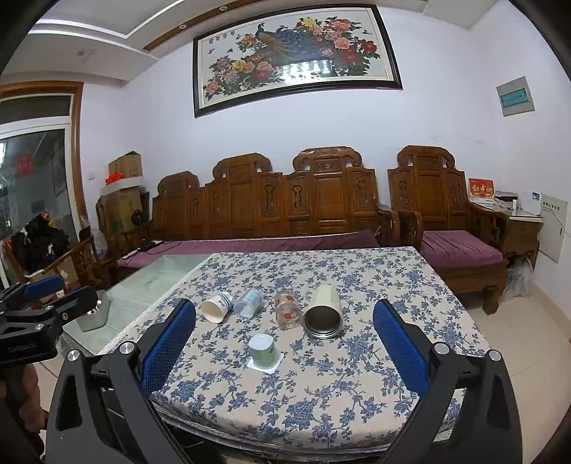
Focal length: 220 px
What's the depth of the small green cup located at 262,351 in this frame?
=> ~0.38 metres
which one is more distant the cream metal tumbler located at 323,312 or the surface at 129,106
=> the surface at 129,106
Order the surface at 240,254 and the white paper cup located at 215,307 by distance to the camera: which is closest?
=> the white paper cup located at 215,307
